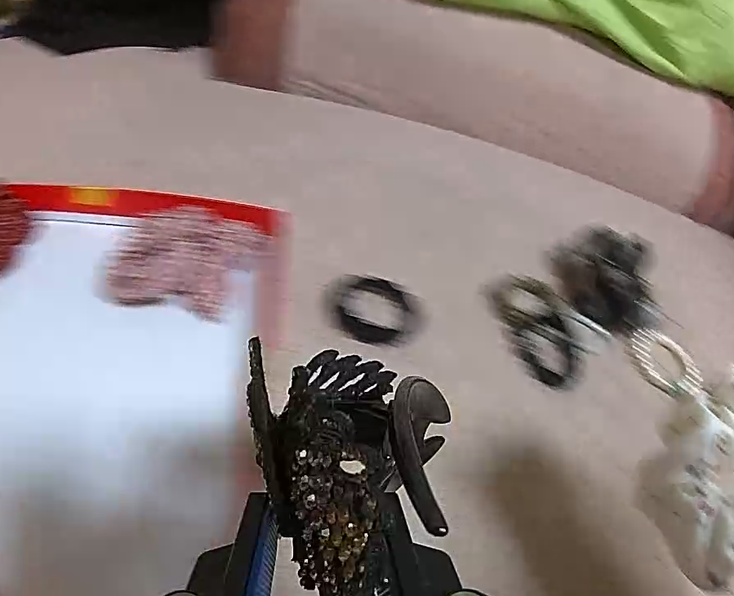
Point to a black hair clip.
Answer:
(334, 470)

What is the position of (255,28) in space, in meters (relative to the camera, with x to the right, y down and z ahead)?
(-0.131, -0.345, 0.560)

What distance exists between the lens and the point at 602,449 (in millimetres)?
294

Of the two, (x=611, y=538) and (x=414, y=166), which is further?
(x=414, y=166)

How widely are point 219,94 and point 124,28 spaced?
0.212 metres

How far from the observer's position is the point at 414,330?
0.325 m

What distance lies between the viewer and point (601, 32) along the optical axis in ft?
1.838

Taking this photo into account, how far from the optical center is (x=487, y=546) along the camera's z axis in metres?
0.225

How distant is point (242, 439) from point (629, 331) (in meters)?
0.330

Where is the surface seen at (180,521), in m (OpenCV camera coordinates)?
(-0.081, 0.095, 0.191)

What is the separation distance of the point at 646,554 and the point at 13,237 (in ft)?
1.452

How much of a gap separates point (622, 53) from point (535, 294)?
461mm

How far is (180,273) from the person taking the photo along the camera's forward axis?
0.883 ft

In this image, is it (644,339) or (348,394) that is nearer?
(348,394)

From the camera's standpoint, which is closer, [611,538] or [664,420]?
[611,538]

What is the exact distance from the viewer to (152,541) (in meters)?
0.181

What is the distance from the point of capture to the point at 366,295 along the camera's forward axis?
0.336m

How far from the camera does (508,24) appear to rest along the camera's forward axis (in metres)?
0.562
